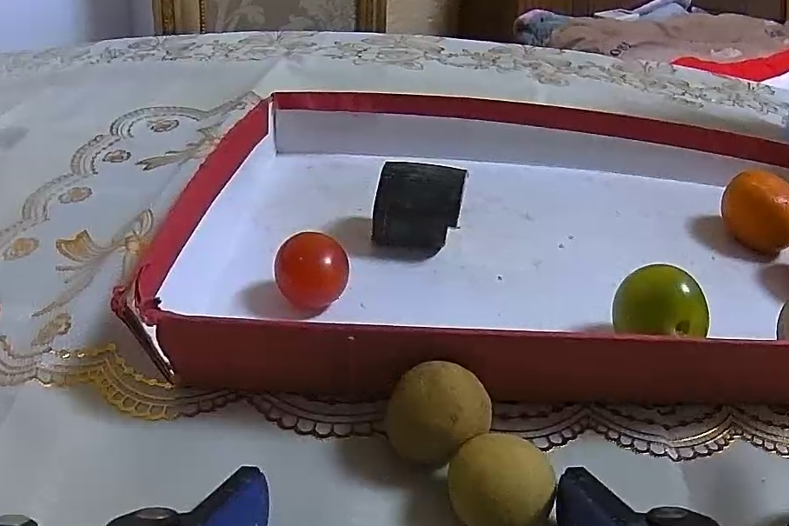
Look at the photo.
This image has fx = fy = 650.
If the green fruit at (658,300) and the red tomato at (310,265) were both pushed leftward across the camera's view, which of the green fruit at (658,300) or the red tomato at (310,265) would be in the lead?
the red tomato
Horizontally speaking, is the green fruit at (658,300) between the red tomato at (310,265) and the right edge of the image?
yes
